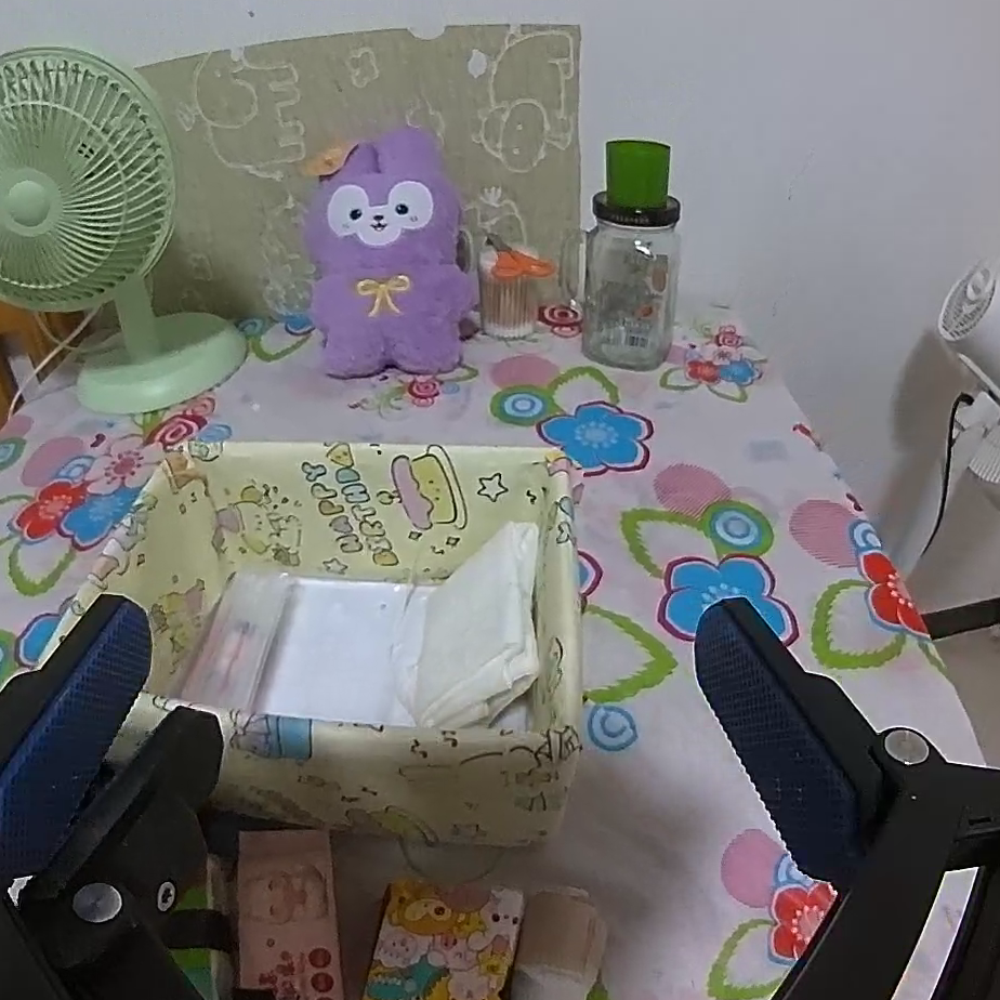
Is the plush toy to the left or right of the desk fan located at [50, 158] in the image? Answer: Right.
Is the plush toy too wide to fit in a gripper that opens to 0.1 meters? Return a boolean. Answer: True
